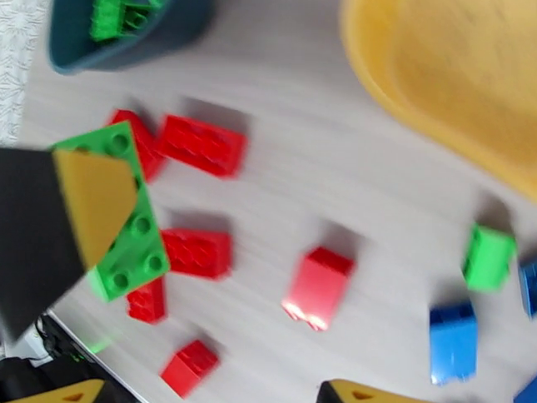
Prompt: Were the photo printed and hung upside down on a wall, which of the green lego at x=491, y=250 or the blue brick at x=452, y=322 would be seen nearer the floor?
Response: the green lego

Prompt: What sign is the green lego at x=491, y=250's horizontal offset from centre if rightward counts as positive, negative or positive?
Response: positive

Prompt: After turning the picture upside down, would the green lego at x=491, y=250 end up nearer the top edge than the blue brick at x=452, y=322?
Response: no

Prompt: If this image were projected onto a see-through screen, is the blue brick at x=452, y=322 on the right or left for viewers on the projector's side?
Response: right

